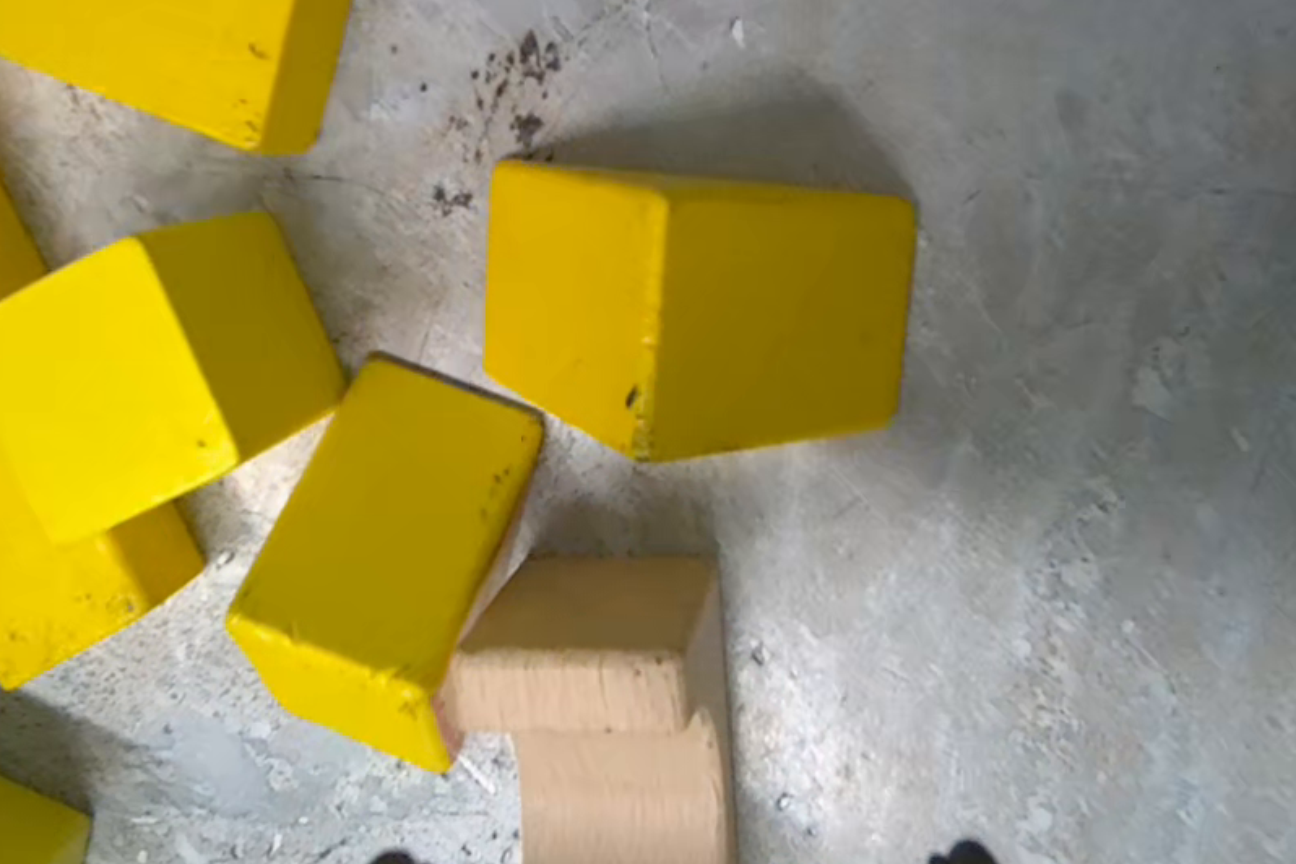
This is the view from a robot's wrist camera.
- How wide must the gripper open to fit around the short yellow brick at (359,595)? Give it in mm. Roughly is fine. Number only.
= 29
